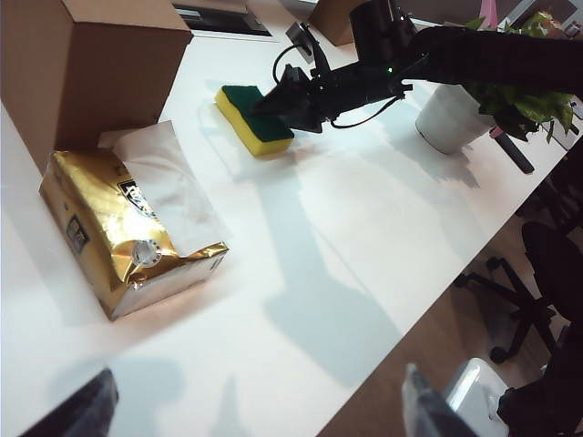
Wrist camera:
Prompt: To find the tissue pack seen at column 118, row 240 in a copy of this photo flipped top-to-bottom, should you look on the right or left?
(A) left
(B) right
Response: A

Prompt: Ignoring the half of the frame that the part of the brown cardboard box seen at column 89, row 66 is in, which half remains to look at, left or right?
(A) left
(B) right
Response: B

Prompt: If a plan requires the tissue pack to be left of the gripper in the camera view, is that requirement met?
(A) no
(B) yes
Response: B

